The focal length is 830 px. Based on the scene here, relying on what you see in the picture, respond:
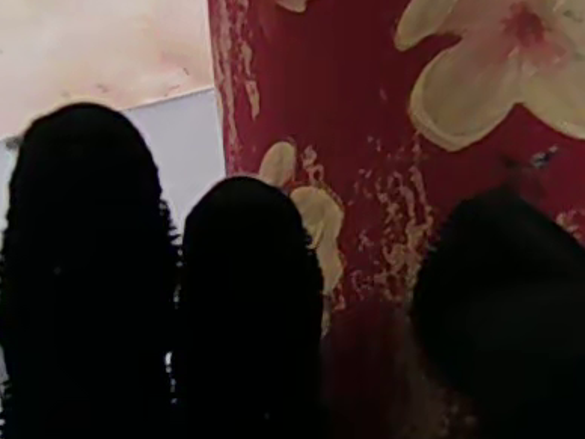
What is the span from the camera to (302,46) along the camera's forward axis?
0.446 ft

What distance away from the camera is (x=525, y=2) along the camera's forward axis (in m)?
0.13

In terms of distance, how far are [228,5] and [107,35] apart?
158mm

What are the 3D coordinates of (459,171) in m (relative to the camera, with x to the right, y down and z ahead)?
(0.022, -0.006, 0.117)

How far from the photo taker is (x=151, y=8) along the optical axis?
0.952ft

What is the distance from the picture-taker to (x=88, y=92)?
336 millimetres

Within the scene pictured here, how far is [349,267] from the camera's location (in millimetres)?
118

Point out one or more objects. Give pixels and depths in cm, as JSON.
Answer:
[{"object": "tin", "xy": [490, 71], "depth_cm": 12.2}]

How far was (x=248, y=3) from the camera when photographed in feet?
0.49

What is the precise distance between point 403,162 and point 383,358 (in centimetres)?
2.8

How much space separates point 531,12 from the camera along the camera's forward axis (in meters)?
0.12

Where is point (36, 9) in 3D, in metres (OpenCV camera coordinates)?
(-0.086, -0.069, 0.275)

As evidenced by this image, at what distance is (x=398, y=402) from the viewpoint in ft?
0.35
